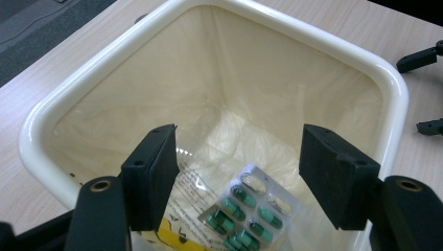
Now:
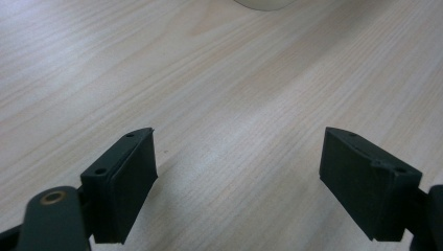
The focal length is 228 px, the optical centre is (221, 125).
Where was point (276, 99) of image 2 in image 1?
out of view
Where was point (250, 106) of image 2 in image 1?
out of view
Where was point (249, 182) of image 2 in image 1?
out of view
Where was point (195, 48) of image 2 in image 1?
out of view
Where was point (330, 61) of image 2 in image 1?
out of view
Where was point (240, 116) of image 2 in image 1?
out of view
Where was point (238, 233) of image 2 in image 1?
out of view
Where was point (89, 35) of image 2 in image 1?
out of view
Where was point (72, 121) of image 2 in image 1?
out of view
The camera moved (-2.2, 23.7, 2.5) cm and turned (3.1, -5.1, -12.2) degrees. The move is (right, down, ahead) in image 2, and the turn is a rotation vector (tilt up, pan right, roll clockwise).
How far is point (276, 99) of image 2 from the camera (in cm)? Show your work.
Match in image 1: out of view, so can't triangulate
Depth ~ 13.7 cm
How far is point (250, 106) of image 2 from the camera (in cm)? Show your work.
Match in image 1: out of view, so can't triangulate
Depth ~ 13.4 cm
